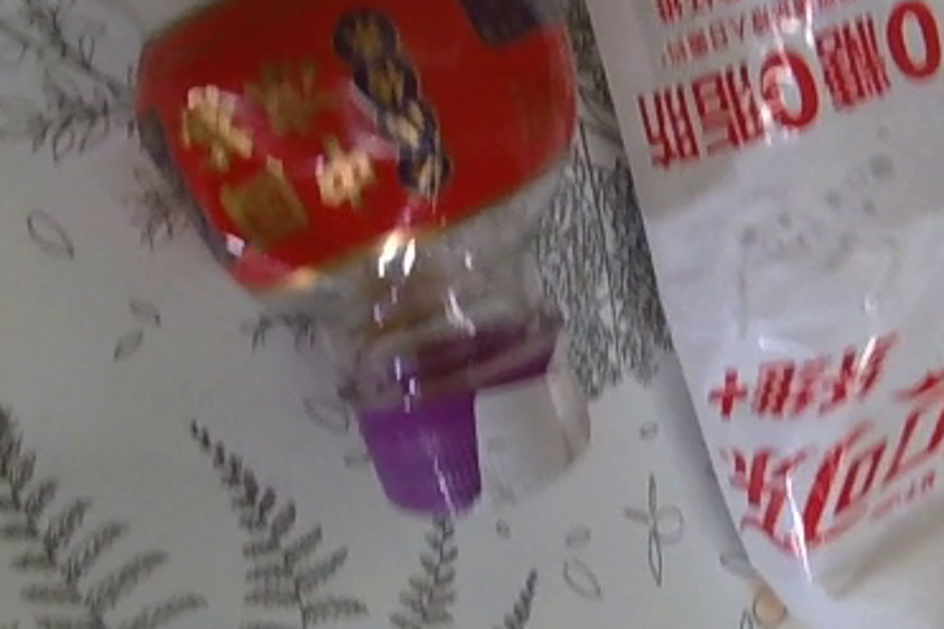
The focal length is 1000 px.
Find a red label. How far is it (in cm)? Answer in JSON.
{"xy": [372, 90], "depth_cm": 10.7}
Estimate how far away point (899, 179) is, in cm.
15.1
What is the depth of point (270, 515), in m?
0.164
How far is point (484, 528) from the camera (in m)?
0.178
